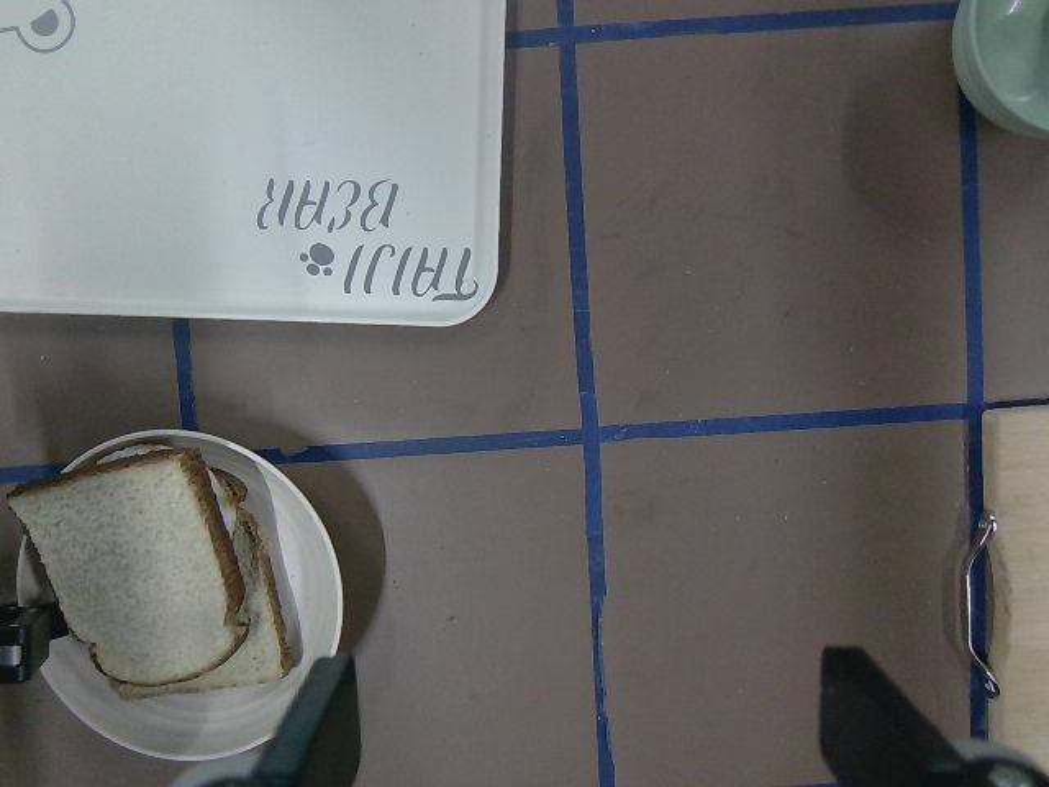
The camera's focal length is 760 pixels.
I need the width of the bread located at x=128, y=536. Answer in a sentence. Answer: I'd say 0.10 meters.
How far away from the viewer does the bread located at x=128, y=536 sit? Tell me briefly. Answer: Roughly 0.43 meters from the viewpoint.
